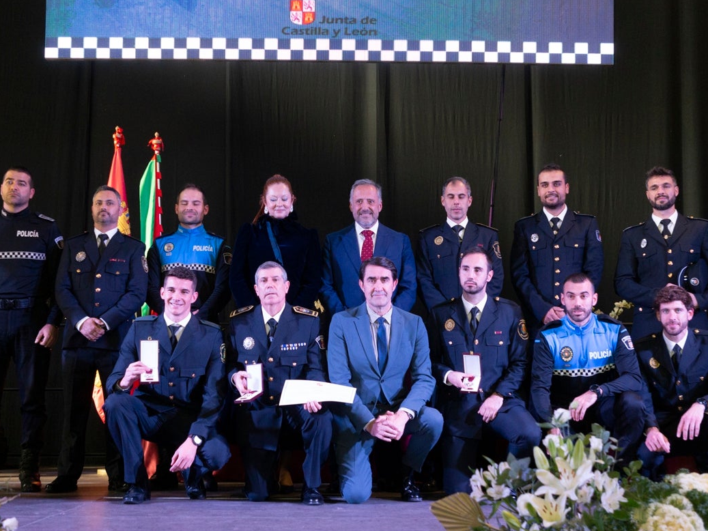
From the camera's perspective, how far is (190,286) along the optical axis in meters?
4.66

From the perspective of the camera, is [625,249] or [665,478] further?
[625,249]

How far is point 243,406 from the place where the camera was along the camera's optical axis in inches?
181

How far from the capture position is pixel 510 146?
668cm

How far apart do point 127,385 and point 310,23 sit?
2588 millimetres

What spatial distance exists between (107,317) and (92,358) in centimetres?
26

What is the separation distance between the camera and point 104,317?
4854 mm

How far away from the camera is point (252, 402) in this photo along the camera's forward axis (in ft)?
15.0

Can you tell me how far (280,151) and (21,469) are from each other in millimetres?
2986

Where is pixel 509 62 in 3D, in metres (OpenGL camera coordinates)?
(0.99, 1.30, -5.58)

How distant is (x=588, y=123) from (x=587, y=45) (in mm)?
1091

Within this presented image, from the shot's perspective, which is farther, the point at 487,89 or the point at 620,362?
the point at 487,89

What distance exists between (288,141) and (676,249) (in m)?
2.97

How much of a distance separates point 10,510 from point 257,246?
186cm

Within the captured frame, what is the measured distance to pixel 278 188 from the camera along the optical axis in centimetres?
502

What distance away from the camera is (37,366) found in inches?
194

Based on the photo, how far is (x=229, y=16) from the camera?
5.58 meters

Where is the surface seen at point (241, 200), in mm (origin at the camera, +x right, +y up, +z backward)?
(-850, 492, -6627)

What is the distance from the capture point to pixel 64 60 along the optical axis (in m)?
6.44

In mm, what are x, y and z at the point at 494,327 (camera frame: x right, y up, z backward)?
(763, -339, -4756)

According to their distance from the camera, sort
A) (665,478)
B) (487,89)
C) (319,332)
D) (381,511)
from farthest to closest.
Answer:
(487,89)
(319,332)
(381,511)
(665,478)

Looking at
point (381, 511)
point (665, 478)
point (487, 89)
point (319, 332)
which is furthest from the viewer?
point (487, 89)
